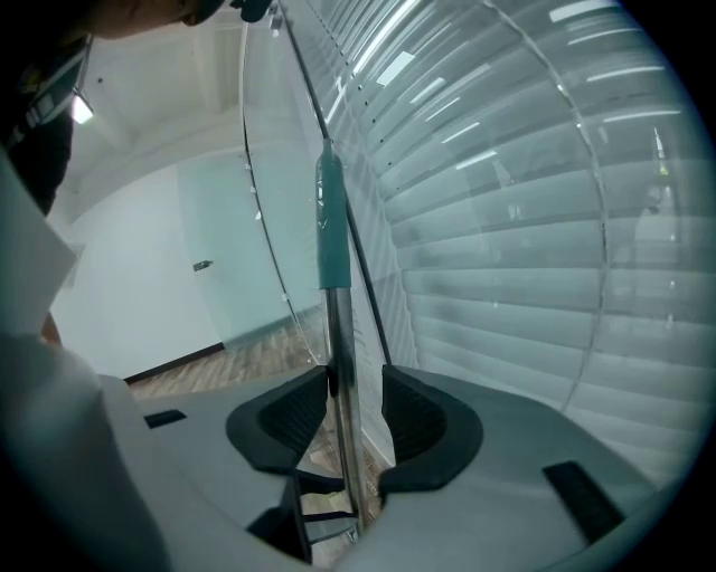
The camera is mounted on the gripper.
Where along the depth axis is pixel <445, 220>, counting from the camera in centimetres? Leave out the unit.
10.6

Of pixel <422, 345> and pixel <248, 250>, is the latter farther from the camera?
Yes

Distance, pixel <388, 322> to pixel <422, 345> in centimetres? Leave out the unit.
4.5

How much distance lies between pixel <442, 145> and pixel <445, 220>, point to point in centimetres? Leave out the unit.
5.0

